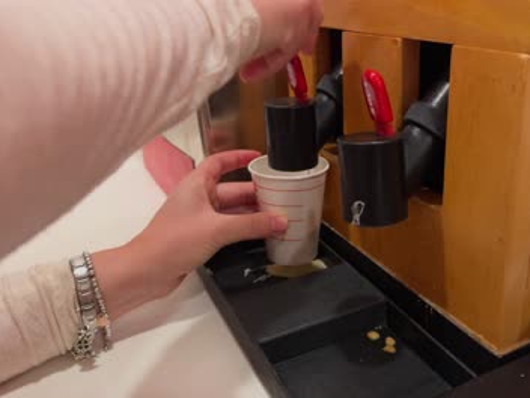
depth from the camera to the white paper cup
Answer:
0.724m
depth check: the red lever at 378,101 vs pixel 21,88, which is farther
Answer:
The red lever at 378,101
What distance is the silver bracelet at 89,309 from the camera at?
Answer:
0.667m
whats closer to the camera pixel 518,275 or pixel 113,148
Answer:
Pixel 113,148
